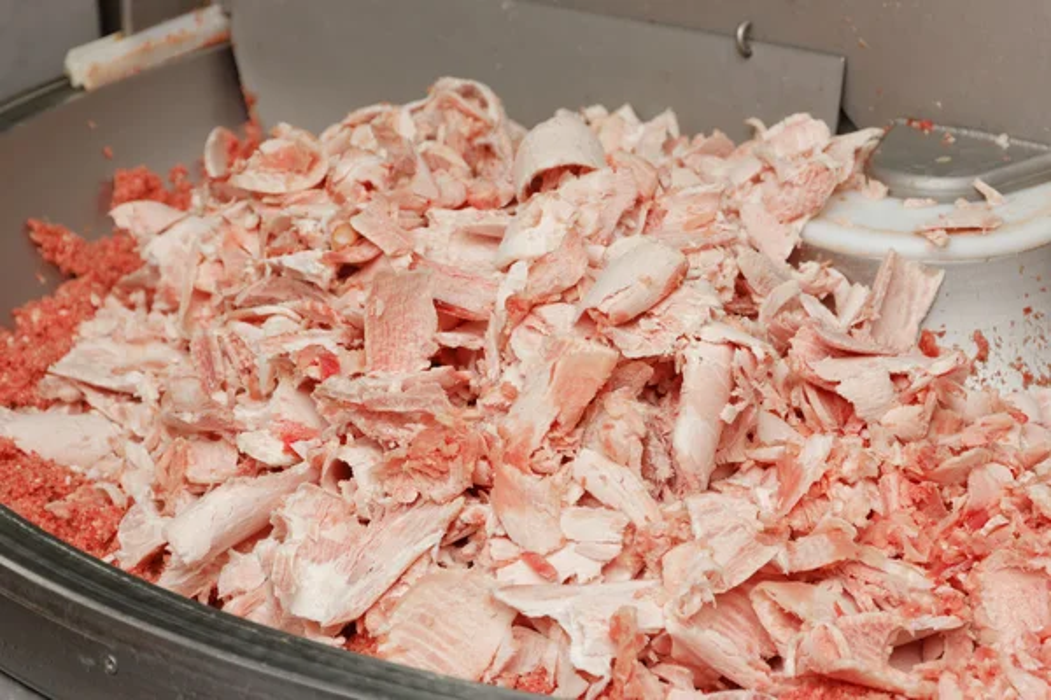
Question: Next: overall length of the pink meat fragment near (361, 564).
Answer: 120 millimetres

